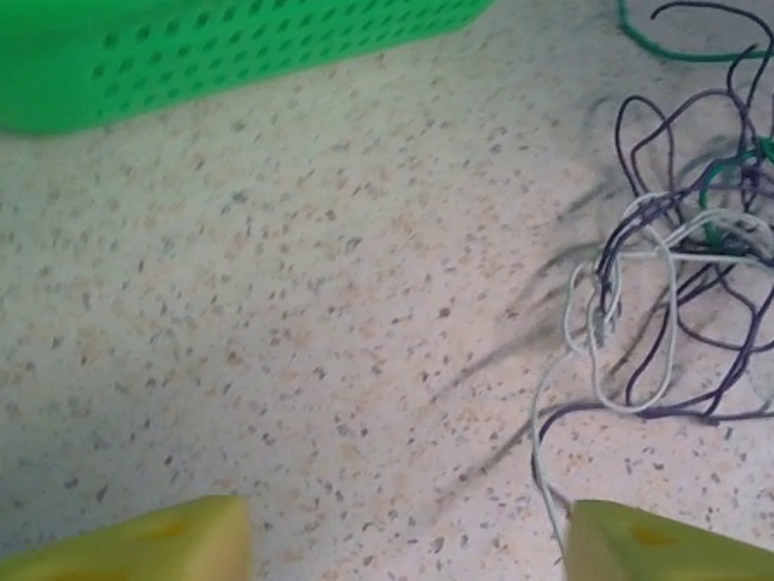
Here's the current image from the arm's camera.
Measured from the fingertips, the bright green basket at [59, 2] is four inches away.
